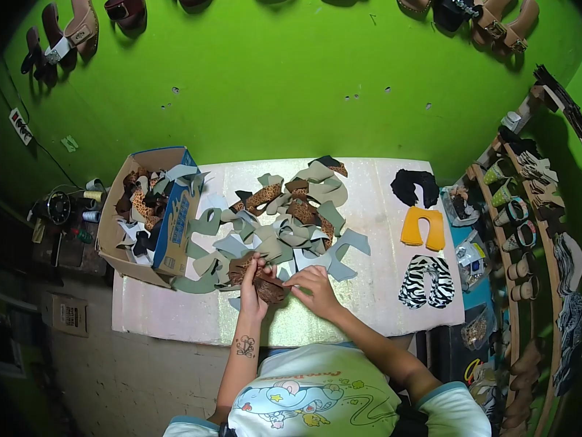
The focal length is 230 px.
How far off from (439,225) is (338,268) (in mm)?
364

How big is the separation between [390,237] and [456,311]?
1.086 feet

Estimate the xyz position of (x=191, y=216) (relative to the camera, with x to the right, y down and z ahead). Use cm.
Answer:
(-31.8, -0.8, 66.7)

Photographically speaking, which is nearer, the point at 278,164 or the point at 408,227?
the point at 408,227

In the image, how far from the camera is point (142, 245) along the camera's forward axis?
1.804 feet

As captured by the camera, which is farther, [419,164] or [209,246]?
[419,164]

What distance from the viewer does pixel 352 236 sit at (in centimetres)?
63.8

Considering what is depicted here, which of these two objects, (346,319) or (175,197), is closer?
(346,319)

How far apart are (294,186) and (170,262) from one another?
1.369 feet

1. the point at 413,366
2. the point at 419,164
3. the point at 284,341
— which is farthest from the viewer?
the point at 419,164

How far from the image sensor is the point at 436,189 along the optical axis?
0.642 m

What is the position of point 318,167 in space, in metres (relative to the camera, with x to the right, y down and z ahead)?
(0.088, -0.168, 0.722)

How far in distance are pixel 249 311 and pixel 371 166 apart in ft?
1.993

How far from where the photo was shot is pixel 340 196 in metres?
0.689

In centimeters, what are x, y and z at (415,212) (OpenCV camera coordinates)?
(39.9, -2.1, 64.3)

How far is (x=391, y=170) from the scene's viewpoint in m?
0.727

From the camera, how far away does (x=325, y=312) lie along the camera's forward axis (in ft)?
1.352

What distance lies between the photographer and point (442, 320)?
1.690 feet

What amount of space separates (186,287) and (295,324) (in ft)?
1.102

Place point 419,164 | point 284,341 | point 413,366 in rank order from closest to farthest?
point 413,366 → point 284,341 → point 419,164

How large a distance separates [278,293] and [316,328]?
0.688ft

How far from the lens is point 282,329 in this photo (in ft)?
1.790

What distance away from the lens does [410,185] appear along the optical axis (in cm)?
67.1
